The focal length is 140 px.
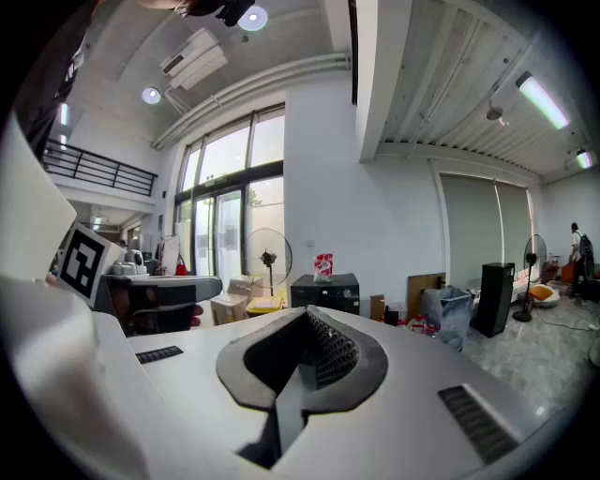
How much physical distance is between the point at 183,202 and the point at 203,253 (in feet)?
5.95

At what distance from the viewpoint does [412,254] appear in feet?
5.46

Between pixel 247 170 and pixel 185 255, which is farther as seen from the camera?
pixel 185 255

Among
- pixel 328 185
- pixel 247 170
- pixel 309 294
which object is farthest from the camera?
pixel 247 170

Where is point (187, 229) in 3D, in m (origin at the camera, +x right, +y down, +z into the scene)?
(-3.040, -0.264, 3.067)

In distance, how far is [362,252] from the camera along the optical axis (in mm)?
1824

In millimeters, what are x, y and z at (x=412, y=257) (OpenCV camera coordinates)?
(1463, 246, 1662)

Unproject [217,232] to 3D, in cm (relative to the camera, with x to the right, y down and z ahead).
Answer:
(-189.8, -16.0, 280.7)

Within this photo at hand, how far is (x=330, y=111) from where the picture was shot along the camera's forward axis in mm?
1985

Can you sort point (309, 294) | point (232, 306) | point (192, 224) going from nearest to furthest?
point (309, 294)
point (232, 306)
point (192, 224)

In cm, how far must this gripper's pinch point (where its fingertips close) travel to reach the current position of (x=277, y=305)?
157.2

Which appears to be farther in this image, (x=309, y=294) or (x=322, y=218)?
(x=322, y=218)

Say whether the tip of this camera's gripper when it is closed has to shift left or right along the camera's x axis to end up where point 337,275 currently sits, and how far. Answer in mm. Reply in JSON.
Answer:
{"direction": "right", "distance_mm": 383}

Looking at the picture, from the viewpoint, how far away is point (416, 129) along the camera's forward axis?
134.6 cm

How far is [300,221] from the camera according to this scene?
2034mm

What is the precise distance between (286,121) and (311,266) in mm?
2620

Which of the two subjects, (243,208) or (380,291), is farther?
(243,208)

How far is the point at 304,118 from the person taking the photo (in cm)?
209.2

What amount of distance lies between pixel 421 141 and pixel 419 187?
2.474ft

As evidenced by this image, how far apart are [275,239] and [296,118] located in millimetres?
2248

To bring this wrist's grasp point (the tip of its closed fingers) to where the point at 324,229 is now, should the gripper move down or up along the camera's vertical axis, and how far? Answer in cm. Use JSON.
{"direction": "up", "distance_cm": 19.4}

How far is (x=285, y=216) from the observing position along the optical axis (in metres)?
2.09

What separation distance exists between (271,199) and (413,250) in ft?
8.11

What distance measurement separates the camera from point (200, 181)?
10.012ft

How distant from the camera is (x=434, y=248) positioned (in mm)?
1587

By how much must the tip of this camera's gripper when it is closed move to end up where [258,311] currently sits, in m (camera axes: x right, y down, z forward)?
(-0.486, 0.713, 1.256)

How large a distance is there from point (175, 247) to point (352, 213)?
376.2cm
